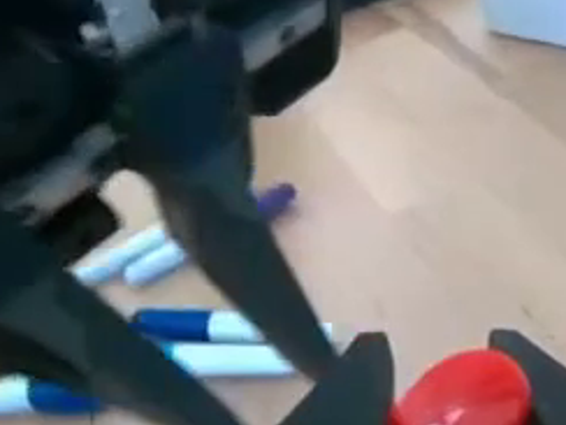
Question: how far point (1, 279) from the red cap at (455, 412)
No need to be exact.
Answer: It's about 4 inches.

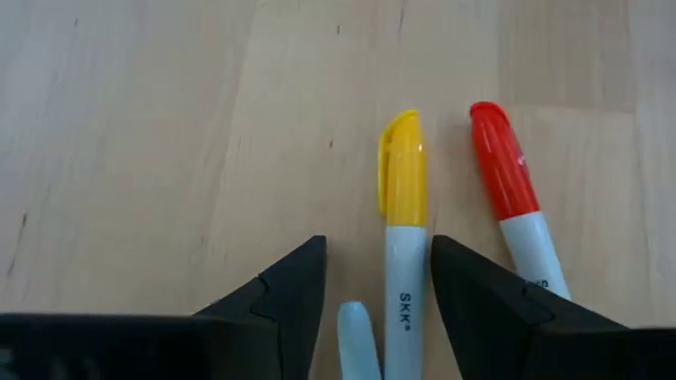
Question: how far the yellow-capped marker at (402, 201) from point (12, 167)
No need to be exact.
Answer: It's about 5 inches.

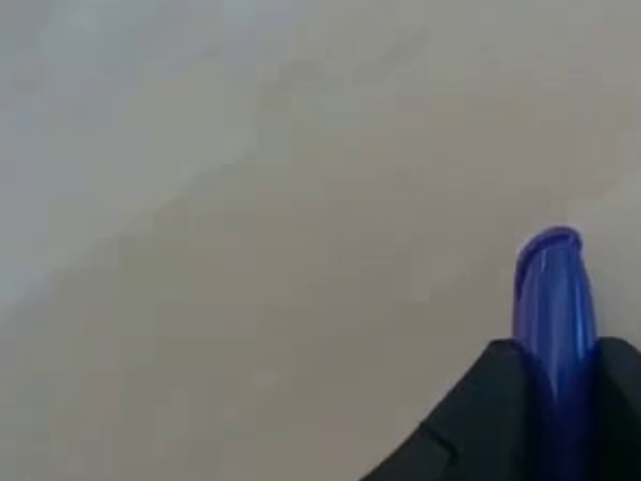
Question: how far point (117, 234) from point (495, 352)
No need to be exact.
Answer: It's about 3 inches.

